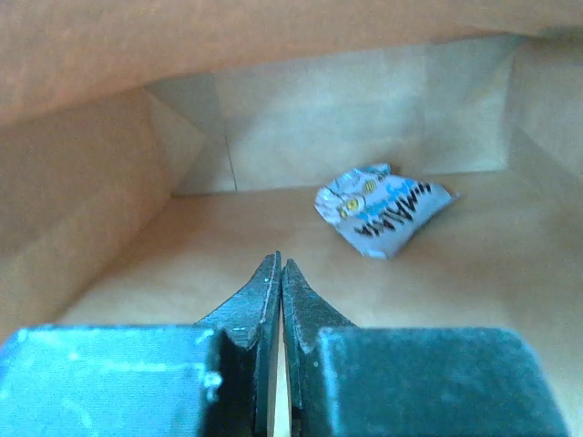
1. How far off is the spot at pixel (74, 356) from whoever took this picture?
32 mm
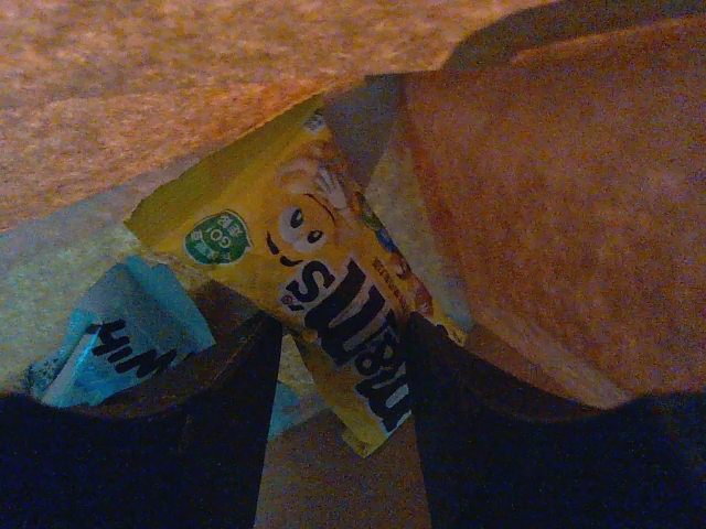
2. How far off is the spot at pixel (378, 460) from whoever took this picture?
161 mm
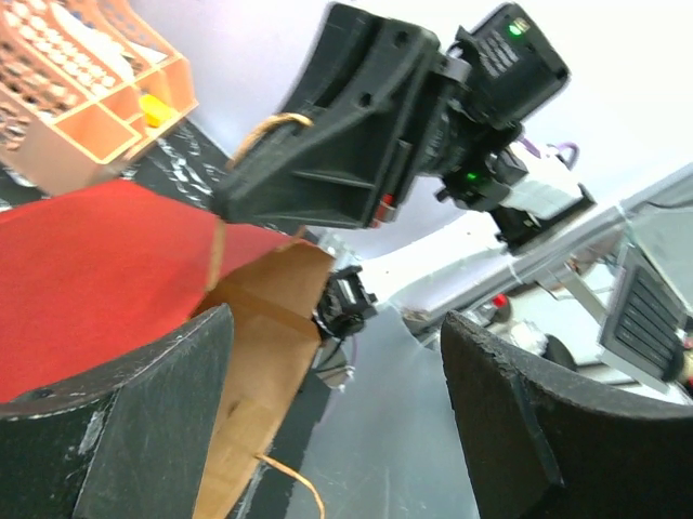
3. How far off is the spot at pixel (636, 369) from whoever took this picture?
765 mm
